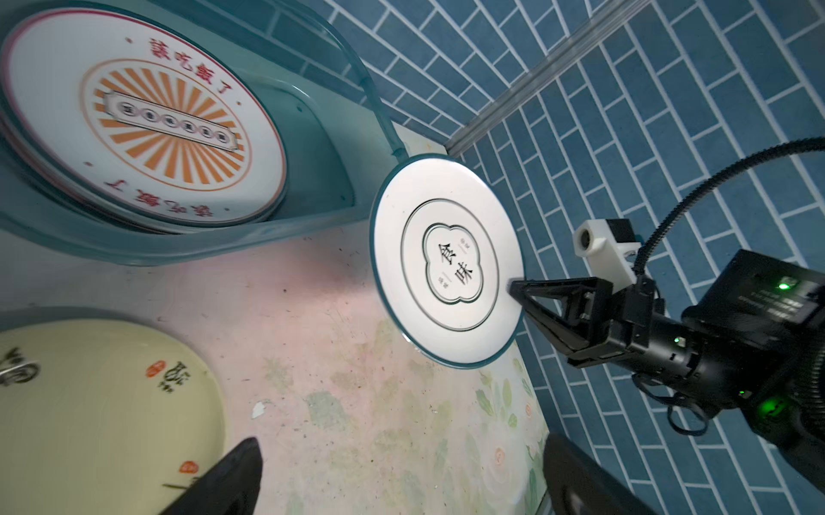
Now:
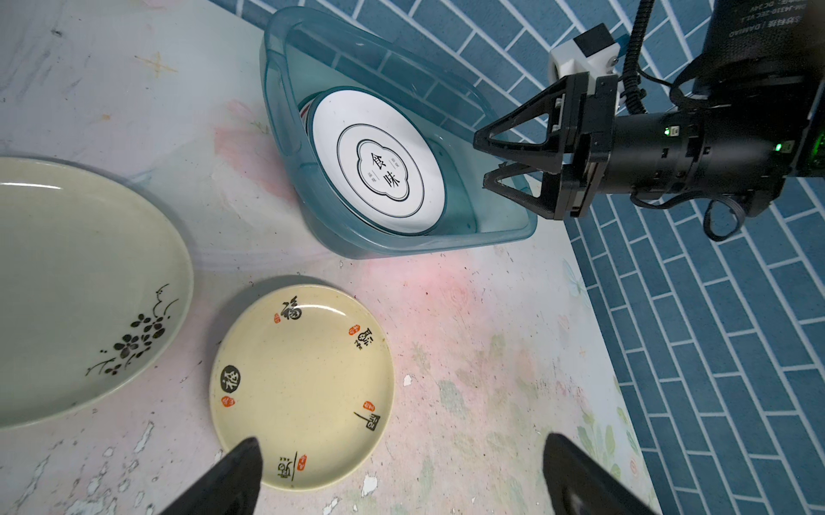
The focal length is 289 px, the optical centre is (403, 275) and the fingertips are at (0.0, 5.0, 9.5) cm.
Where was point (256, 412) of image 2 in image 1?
out of view
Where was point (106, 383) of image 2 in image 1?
out of view
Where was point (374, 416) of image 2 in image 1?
[198, 479]
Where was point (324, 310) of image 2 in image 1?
[93, 353]
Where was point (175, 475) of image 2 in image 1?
out of view
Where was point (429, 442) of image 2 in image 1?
[295, 476]
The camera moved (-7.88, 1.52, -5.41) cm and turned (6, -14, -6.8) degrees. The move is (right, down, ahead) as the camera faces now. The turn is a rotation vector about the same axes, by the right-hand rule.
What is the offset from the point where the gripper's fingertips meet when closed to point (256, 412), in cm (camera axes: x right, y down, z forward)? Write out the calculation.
Same point in image 1: out of view, so can't triangulate
Depth by eye ≈ 22.0 cm
Right of the camera ≈ -11.2 cm
Down from the camera ≈ 9.7 cm
Offset = (right, down, depth) - fingertips = (-11.2, 9.7, 22.0) - (0.0, 5.0, 9.5) = (-11.2, 4.7, 12.5) cm
Would the fingertips close on that exact spot? no
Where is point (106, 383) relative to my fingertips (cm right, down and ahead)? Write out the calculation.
Same point in image 1: out of view, so can't triangulate
Depth by eye ≈ 17.3 cm
Right of the camera ≈ -17.9 cm
Down from the camera ≈ 6.0 cm
Offset = (right, down, depth) - fingertips = (-17.9, 6.0, 17.3) - (0.0, 5.0, 9.5) = (-17.9, 1.0, 7.8) cm
Would the fingertips close on that exact spot? no
